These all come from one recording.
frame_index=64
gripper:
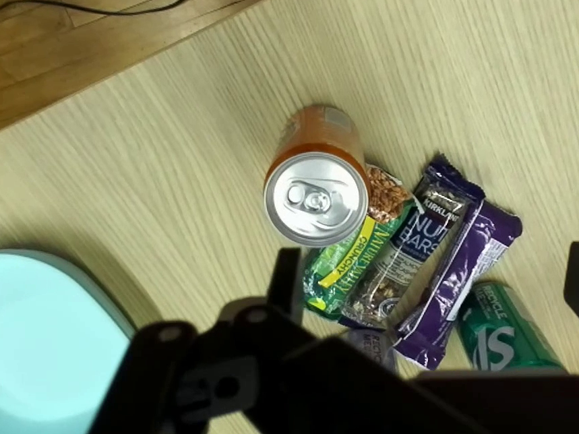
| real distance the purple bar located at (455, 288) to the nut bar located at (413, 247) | 1.7 inches. |
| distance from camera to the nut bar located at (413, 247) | 13.8 inches. |
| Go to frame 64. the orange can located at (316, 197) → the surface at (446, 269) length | 5.9 inches. |
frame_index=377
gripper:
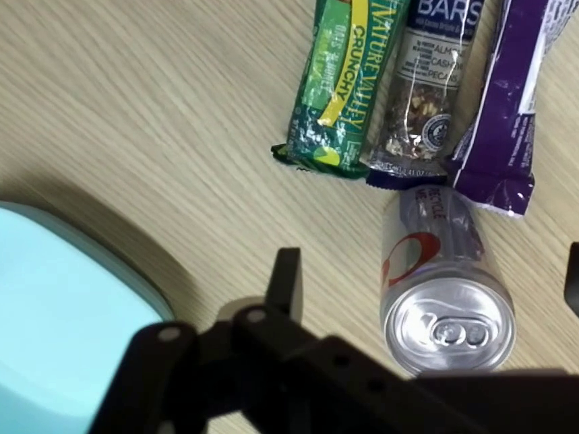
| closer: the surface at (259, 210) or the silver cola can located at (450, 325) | The silver cola can located at (450, 325). |
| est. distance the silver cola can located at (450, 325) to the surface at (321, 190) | 5.0 inches. |
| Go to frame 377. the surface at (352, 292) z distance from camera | 12.5 inches. |
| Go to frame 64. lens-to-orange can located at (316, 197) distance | 9.9 inches. |
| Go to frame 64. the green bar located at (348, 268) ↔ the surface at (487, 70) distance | 6.5 inches. |
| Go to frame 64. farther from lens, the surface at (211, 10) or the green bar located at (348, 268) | The surface at (211, 10). |
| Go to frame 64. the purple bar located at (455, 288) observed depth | 13.8 inches. |
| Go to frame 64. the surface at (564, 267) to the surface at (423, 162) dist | 5.7 inches. |
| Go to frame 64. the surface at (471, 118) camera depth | 13.0 inches. |
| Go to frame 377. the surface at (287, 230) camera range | 12.1 inches. |
